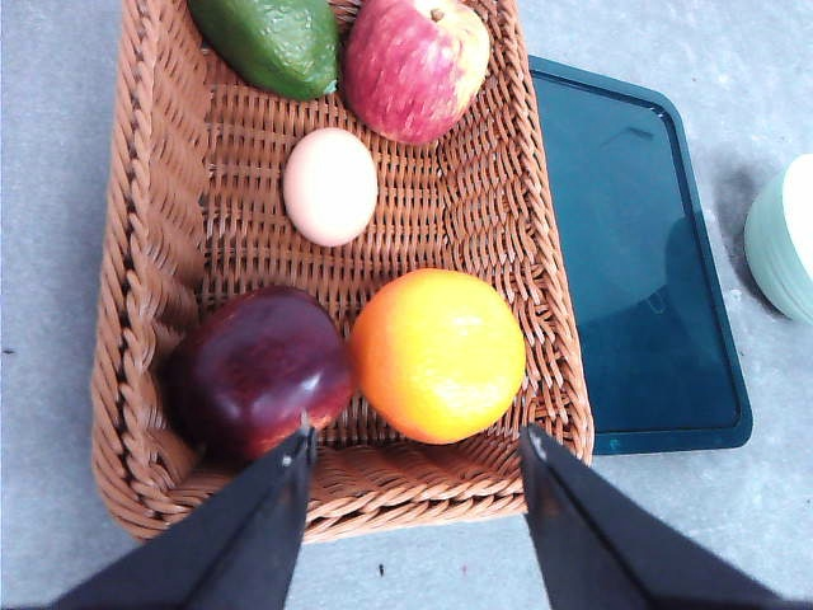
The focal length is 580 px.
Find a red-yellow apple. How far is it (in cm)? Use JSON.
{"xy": [417, 65], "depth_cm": 27.2}
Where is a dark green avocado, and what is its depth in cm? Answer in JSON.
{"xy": [272, 41], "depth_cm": 26.7}
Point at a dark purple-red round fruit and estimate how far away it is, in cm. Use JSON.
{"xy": [259, 369], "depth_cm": 20.1}
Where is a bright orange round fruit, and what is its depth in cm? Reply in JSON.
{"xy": [438, 353], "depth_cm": 23.2}
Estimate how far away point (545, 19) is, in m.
0.440
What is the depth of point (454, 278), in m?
0.251
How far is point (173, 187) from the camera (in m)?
0.238
